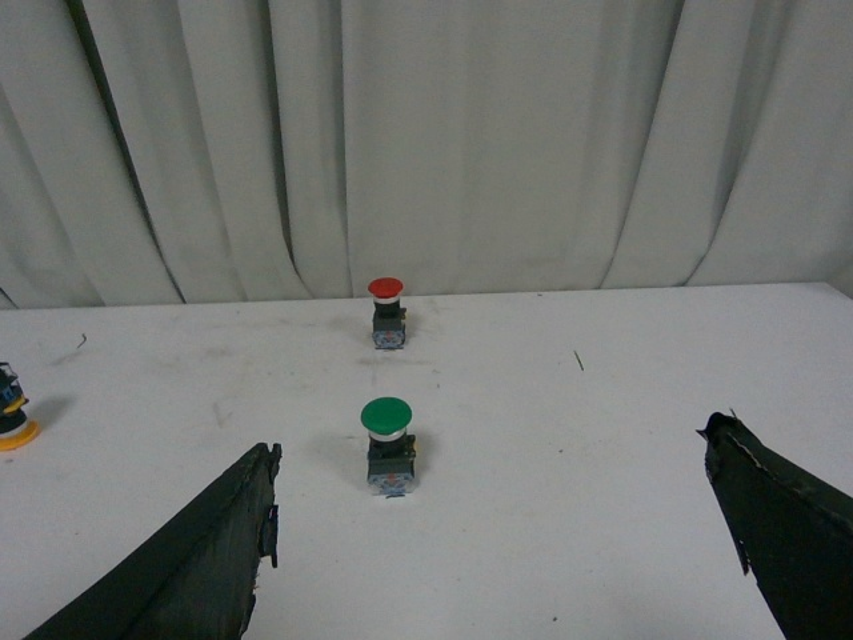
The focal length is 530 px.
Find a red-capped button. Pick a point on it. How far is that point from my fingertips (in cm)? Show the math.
Where the fingertips would meet: pixel (469, 445), depth ≈ 10.0 cm
Red-capped button: pixel (383, 287), depth ≈ 58.6 cm
Forward = object depth - fingertip depth = 58.6 - 10.0 = 48.6 cm
Right of the fingertips ≈ -5.7 cm
Down from the fingertips ≈ -6.5 cm
Straight-line distance = √(forward² + right² + down²) = √(48.6² + (-5.7)² + (-6.5)²) = 49.4 cm
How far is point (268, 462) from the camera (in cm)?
10.2
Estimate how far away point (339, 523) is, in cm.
40.9
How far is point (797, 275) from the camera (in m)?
0.719
